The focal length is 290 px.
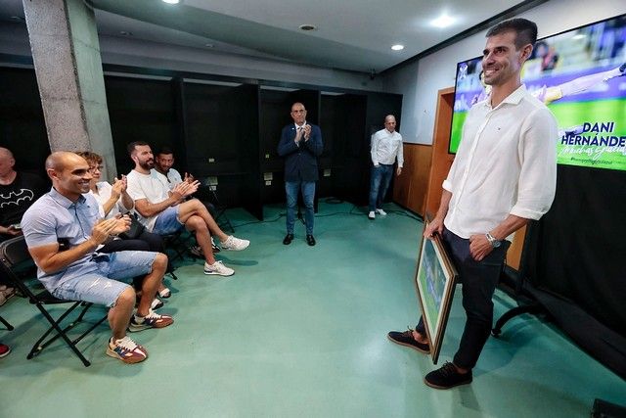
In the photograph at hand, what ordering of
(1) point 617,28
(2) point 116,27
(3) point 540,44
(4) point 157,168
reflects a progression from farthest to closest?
(2) point 116,27
(4) point 157,168
(3) point 540,44
(1) point 617,28

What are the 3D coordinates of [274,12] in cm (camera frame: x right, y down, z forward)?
(-40, -205, 299)

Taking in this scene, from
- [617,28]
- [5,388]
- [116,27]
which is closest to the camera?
[5,388]

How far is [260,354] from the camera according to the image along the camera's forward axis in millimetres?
1831

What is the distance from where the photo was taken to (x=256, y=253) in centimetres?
332

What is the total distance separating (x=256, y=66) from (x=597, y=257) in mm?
5365

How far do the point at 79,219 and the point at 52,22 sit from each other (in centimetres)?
182

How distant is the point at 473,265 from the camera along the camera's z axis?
132 centimetres

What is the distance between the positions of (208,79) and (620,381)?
15.3 ft

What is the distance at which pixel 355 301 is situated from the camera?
2414 mm

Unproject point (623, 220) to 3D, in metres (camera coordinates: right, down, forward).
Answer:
(1.79, 0.07, 1.65)

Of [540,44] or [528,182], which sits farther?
[540,44]

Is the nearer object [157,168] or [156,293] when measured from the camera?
[156,293]

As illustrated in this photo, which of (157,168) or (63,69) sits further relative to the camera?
(157,168)

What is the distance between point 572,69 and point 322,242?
2803mm

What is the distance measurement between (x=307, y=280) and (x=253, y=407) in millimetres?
1334

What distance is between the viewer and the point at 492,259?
1285mm

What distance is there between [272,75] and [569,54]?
4482 millimetres

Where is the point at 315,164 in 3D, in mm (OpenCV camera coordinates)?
(29, -525, 3428)

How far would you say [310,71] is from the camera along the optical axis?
5.80 metres

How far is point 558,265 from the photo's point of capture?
2064 mm

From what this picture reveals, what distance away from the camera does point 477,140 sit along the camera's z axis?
4.17 ft

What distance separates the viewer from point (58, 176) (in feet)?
5.17
